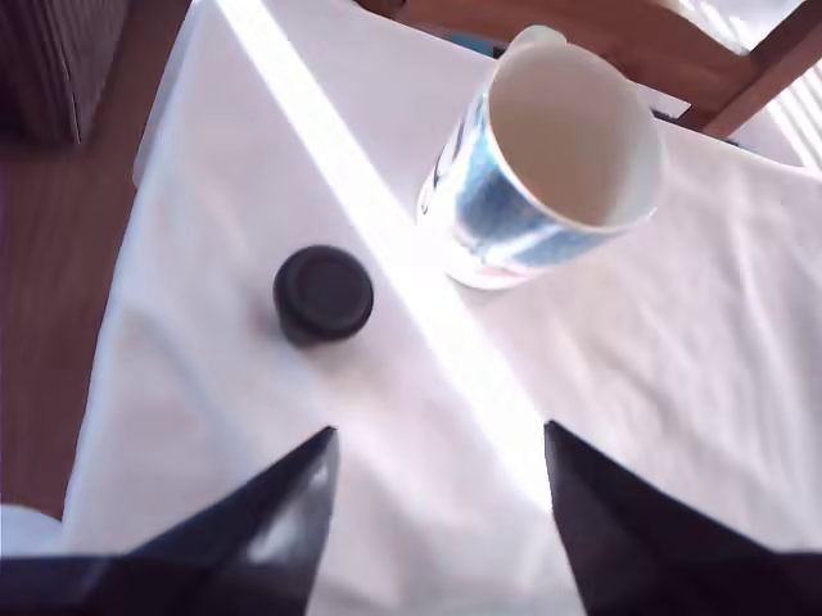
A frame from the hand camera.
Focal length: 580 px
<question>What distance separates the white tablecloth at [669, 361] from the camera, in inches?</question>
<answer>12.1 in</answer>
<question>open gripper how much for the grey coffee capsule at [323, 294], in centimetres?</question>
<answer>3.7 cm</answer>
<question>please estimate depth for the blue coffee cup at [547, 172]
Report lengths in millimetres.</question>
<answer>272 mm</answer>
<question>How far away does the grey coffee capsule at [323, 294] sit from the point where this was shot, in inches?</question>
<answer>8.4 in</answer>
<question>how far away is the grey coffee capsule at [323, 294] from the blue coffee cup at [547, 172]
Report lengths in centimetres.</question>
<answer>12.6 cm</answer>
